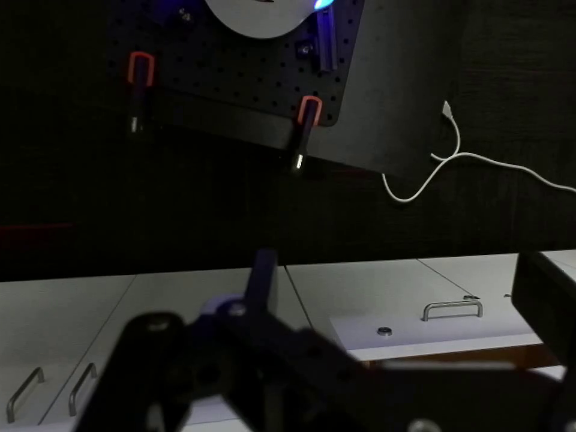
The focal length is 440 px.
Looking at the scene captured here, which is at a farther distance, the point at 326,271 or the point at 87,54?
the point at 326,271

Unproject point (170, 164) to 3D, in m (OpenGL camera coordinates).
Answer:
(-0.353, 0.155, -1.349)

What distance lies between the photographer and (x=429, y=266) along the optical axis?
1.325 m

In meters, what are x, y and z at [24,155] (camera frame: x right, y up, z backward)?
(-0.739, 0.170, -1.283)

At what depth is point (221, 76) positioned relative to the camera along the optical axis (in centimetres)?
57.3

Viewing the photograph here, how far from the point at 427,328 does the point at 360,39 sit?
59.4cm

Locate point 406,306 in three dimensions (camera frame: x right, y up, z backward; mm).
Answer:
(277, -211, -1013)

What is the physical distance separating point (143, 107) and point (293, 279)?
75.3 cm

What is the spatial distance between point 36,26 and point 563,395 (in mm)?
653

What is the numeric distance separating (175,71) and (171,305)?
606mm

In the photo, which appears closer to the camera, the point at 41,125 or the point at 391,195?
the point at 41,125

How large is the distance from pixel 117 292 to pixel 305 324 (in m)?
0.509

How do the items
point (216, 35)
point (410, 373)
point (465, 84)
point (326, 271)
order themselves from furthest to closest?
point (465, 84) → point (326, 271) → point (216, 35) → point (410, 373)

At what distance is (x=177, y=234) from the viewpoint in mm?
1389

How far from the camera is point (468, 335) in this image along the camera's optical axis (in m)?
0.861

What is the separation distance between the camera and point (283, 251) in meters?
1.450

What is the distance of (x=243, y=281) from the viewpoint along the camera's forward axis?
1168mm

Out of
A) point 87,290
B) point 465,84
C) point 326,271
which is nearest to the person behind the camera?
point 87,290

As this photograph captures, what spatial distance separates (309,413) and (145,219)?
4.439 ft

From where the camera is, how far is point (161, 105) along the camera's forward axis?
1.904 feet

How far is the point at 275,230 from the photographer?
1.433 meters

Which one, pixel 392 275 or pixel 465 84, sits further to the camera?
pixel 465 84

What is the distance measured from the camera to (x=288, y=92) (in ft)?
1.915
